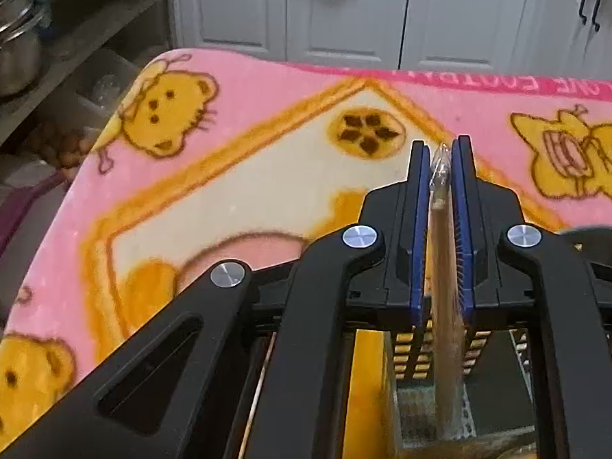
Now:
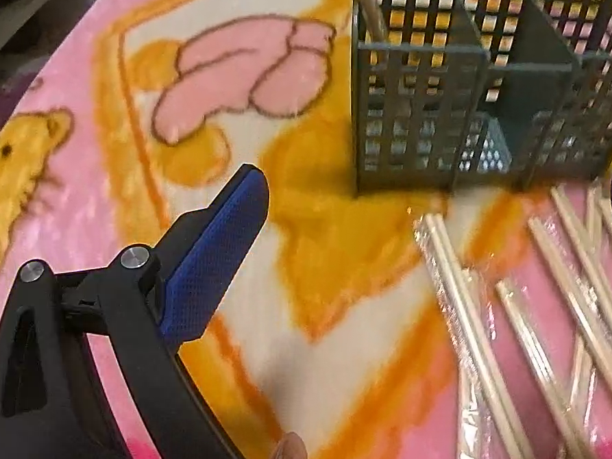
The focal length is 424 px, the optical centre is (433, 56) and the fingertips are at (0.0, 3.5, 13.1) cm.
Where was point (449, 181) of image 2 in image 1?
[485, 458]
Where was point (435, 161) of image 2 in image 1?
[471, 445]
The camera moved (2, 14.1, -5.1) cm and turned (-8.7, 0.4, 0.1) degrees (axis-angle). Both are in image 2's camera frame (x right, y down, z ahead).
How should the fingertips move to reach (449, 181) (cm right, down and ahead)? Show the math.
Same point in image 1: (485, 458)
Lens distortion: too large to triangulate
Depth ≈ 25.2 cm
Right of the camera ≈ 1.0 cm
Down from the camera ≈ 7.7 cm
Offset = (right, down, depth) - fingertips = (1.0, 7.7, 25.2) - (0.0, 3.5, 13.1) = (1.0, 4.2, 12.1) cm
If I closed now, would that point be between the fingertips? no
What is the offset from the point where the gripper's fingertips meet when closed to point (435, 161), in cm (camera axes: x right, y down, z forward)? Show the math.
Same point in image 1: (471, 445)
Lens distortion: too large to triangulate
Depth ≈ 24.1 cm
Right of the camera = (x - centre x) × depth / focal length = (435 - 433) × 24.1 / 424 = 0.1 cm
Down from the camera = (y - centre y) × depth / focal length = (161 - 56) × 24.1 / 424 = 6.0 cm
Offset = (right, down, depth) - fingertips = (0.1, 6.0, 24.1) - (0.0, 3.5, 13.1) = (0.1, 2.5, 11.0) cm
If I closed now, would that point be between the fingertips? no
